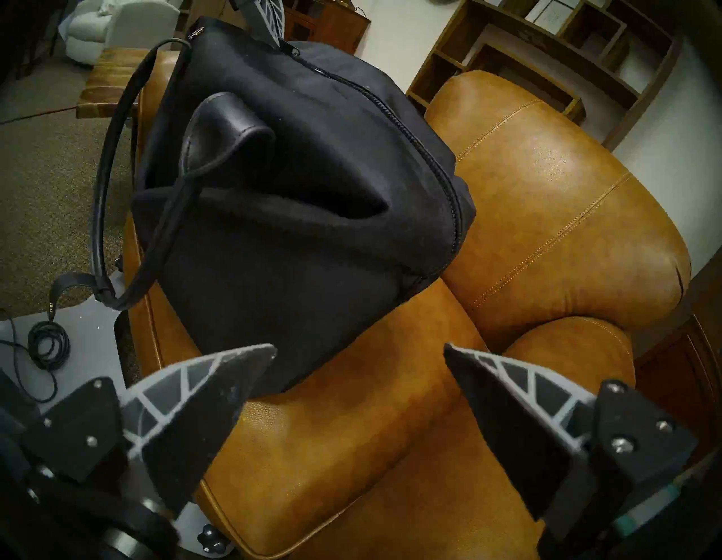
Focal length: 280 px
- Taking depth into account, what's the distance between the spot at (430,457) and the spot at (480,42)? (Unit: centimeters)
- 216.6 cm
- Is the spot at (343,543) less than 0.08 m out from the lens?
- no
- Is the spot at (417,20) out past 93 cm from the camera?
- yes
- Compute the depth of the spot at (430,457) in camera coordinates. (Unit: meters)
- 0.246 m
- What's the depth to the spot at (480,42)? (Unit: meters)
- 1.477 m
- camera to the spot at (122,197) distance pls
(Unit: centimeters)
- 93.8 cm
